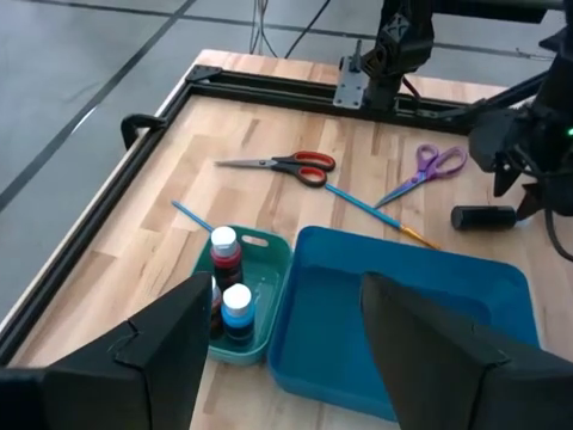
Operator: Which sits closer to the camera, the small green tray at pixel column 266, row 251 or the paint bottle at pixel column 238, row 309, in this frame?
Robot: Between the small green tray at pixel column 266, row 251 and the paint bottle at pixel column 238, row 309, the lens is nearest to the paint bottle.
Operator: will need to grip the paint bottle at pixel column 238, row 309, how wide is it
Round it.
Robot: The paint bottle at pixel column 238, row 309 measures 3 centimetres across.
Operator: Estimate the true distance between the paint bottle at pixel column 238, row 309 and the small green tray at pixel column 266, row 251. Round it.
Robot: The paint bottle at pixel column 238, row 309 and the small green tray at pixel column 266, row 251 sit about 14 centimetres from each other.
